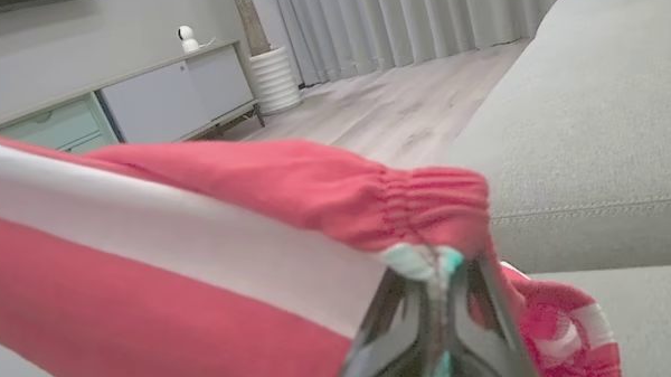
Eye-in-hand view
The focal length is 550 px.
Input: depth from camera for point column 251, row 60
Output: 128.6 inches
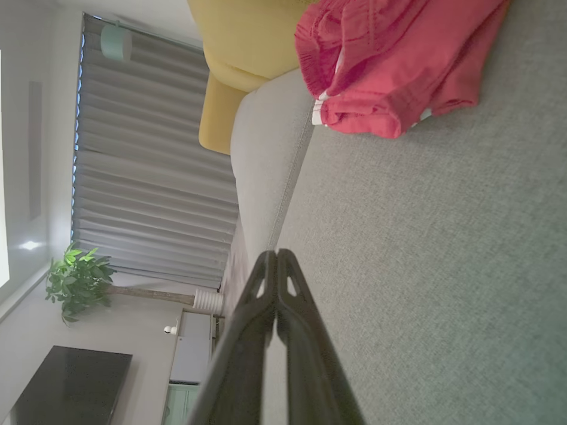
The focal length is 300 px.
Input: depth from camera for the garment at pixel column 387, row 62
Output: 6.8 inches
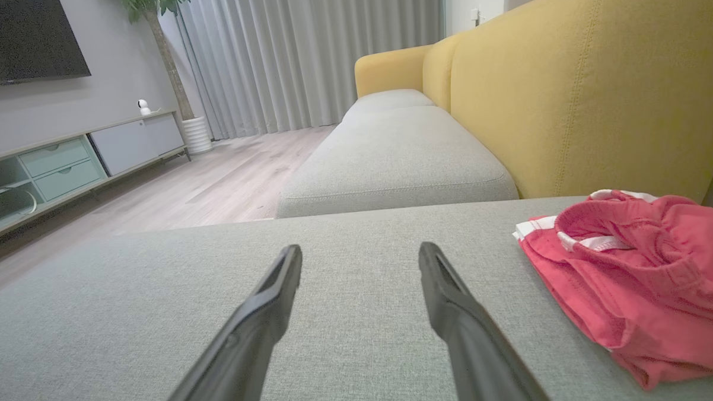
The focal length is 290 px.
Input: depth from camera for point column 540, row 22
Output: 23.1 inches
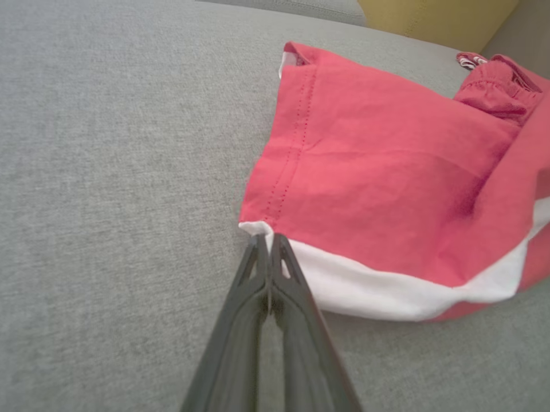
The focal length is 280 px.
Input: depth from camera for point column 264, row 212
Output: 4.7 inches
